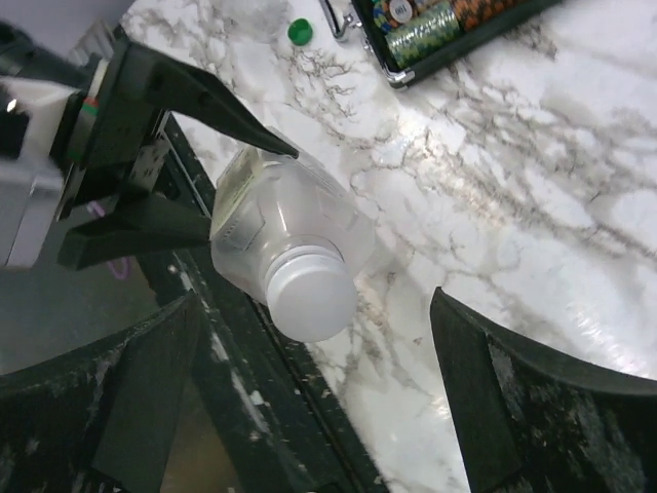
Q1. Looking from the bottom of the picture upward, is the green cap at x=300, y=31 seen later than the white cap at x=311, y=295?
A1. yes

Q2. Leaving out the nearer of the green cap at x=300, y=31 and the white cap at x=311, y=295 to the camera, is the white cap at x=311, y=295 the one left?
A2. no

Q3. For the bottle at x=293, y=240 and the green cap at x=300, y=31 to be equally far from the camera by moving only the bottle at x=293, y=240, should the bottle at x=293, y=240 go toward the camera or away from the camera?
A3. away from the camera

